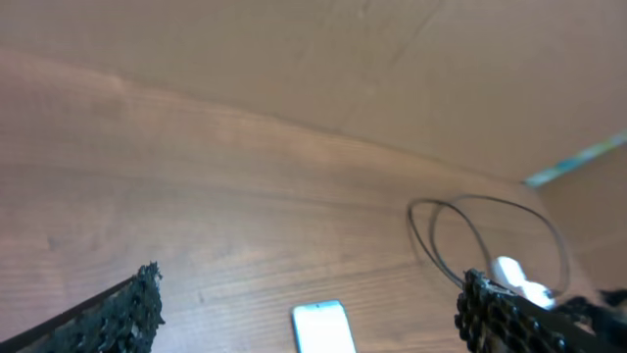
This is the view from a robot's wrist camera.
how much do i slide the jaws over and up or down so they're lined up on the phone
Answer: Right by 0.6 cm, down by 26.1 cm.
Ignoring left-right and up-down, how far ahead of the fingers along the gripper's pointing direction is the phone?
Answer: 20.9 cm.
